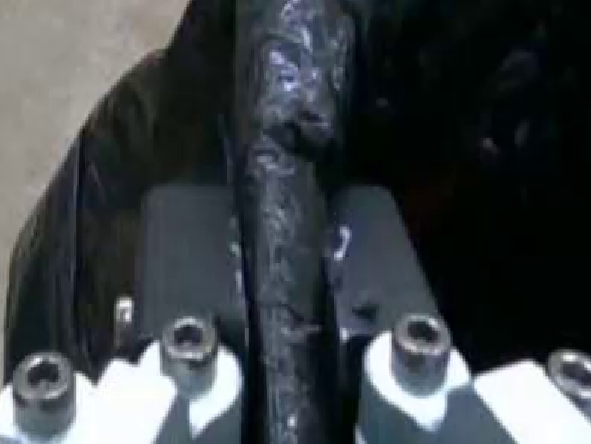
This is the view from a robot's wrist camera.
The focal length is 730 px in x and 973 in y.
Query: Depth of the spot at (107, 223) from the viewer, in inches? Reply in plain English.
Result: Relative to the camera, the spot at (107, 223) sits at a depth of 5.7 inches.
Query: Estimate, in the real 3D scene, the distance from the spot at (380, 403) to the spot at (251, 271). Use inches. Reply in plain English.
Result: The estimated distance from the spot at (251, 271) to the spot at (380, 403) is 1.0 inches.
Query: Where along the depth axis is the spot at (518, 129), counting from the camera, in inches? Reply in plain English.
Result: The estimated depth of the spot at (518, 129) from the camera is 8.5 inches.
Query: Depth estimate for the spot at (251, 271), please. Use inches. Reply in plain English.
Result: The image puts the spot at (251, 271) at a depth of 4.0 inches.
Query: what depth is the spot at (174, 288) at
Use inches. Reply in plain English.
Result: From the lens, the spot at (174, 288) is about 3.8 inches away.
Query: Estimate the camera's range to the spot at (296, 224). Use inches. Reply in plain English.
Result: From the lens, the spot at (296, 224) is about 4.1 inches away.
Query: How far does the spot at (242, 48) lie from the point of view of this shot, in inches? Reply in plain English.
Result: The image puts the spot at (242, 48) at a depth of 4.7 inches.
